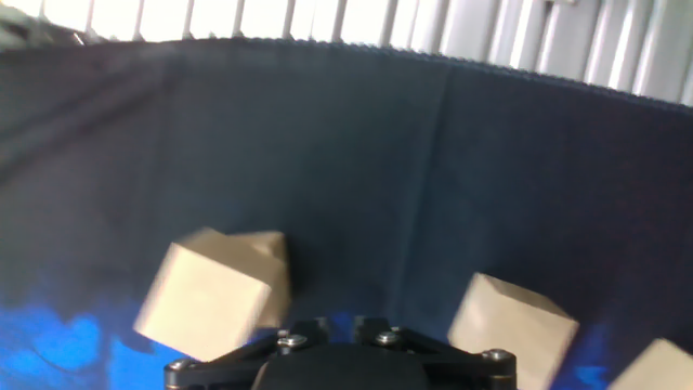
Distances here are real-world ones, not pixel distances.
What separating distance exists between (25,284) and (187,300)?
0.696 feet

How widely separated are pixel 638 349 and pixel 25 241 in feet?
1.68

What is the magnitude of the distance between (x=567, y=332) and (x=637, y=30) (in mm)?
237

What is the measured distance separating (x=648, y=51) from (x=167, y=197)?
1.311ft

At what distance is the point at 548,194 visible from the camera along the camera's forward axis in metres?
0.39

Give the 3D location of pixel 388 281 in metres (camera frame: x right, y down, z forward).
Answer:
(0.032, 0.074, 0.403)

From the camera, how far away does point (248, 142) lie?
397 millimetres

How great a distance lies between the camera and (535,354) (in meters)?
0.34

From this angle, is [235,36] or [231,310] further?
[235,36]

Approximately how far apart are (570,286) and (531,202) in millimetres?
76

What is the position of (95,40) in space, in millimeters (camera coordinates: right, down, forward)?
(-203, -120, 394)

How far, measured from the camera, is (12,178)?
403mm

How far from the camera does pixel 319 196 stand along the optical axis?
39.9 cm

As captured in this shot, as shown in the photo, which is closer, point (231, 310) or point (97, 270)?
point (231, 310)

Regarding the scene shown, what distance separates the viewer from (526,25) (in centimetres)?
38.4

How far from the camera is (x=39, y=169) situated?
0.40 meters

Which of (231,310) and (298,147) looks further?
(298,147)

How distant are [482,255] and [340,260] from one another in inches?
4.56

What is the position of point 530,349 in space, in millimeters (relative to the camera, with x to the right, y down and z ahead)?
(126, 111, 343)

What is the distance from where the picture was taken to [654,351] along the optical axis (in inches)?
15.46

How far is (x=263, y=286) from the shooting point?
0.29 metres
